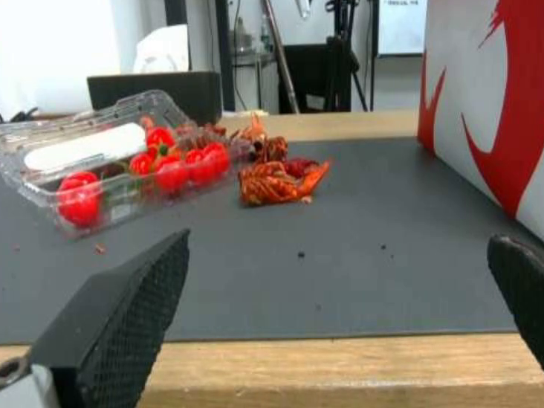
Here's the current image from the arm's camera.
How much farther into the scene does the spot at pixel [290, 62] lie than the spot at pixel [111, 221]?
Roughly 236.3 cm
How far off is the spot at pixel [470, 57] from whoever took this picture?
Roughly 32.6 cm
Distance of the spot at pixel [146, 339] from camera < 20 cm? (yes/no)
Yes
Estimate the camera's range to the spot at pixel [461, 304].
Roughly 19.6 cm
